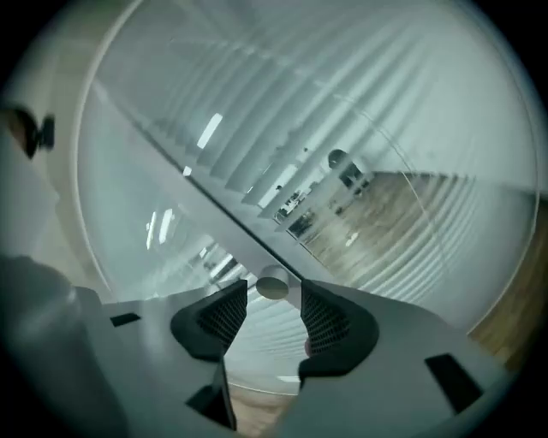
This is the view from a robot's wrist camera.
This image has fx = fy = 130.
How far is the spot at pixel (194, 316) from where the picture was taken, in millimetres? Roughly 47 mm.
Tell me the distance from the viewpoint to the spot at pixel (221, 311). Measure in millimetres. Roughly 64 mm.
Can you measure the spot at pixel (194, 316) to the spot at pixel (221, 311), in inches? Roughly 0.8 in.
